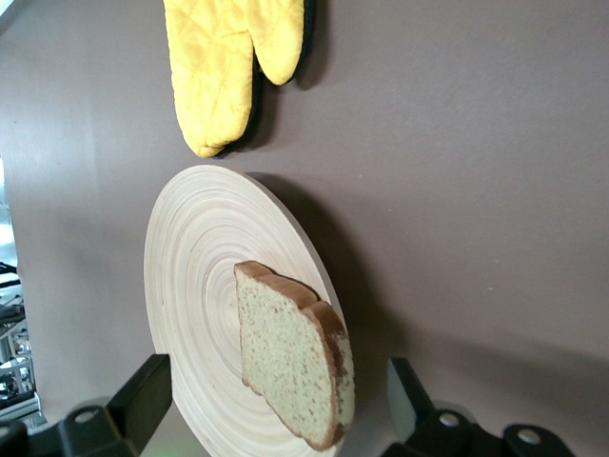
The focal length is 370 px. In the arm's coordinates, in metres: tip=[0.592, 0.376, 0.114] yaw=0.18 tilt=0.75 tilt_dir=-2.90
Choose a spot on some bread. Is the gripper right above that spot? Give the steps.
Bread: pixel (297, 359)
Going straight down, the gripper lands at: (406, 297)
Error right in the picture: about -0.048 m
Error up in the picture: about -0.039 m
Picture right, in the arm's axes = (cos(yaw), sin(yaw)) = (cos(0.18), sin(0.18)) = (0.984, 0.179)
Picture up, in the arm's axes = (-sin(yaw), cos(yaw)) = (-0.179, 0.984)
Move = error right * picture right + error up * picture up = -0.048 * (0.984, 0.179) + (-0.039) * (-0.179, 0.984) = (-0.040, -0.047) m
Target = tip + move = (0.592, 0.376) + (-0.040, -0.047) = (0.552, 0.329) m
Distance to move = sqrt((-0.040)^2 + (-0.047)^2) = 0.062 m
Lined up (within 0.02 m)? 0.062 >= 0.02, so no
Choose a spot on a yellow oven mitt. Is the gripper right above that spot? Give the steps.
Yellow oven mitt: pixel (214, 35)
Going straight down, the gripper lands at: (406, 297)
Error right in the picture: about -0.161 m
Error up in the picture: about 0.197 m
Picture right, in the arm's axes = (cos(yaw), sin(yaw)) = (cos(0.18), sin(0.18)) = (0.984, 0.179)
Picture up, in the arm's axes = (-sin(yaw), cos(yaw)) = (-0.179, 0.984)
Move = error right * picture right + error up * picture up = -0.161 * (0.984, 0.179) + 0.197 * (-0.179, 0.984) = (-0.194, 0.165) m
Target = tip + move = (0.592, 0.376) + (-0.194, 0.165) = (0.398, 0.541) m
Distance to move = sqrt((-0.194)^2 + 0.165^2) = 0.255 m
Lined up (within 0.02 m)? 0.255 >= 0.02, so no
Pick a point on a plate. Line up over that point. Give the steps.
Plate: pixel (216, 219)
Going straight down, the gripper lands at: (406, 297)
Error right in the picture: about -0.179 m
Error up in the picture: about 0.042 m
Picture right, in the arm's axes = (cos(yaw), sin(yaw)) = (cos(0.18), sin(0.18)) = (0.984, 0.179)
Picture up, in the arm's axes = (-sin(yaw), cos(yaw)) = (-0.179, 0.984)
Move = error right * picture right + error up * picture up = -0.179 * (0.984, 0.179) + 0.042 * (-0.179, 0.984) = (-0.184, 0.009) m
Target = tip + move = (0.592, 0.376) + (-0.184, 0.009) = (0.408, 0.385) m
Distance to move = sqrt((-0.184)^2 + 0.009^2) = 0.184 m
Lined up before moving (within 0.02 m)? 0.184 >= 0.02, so no
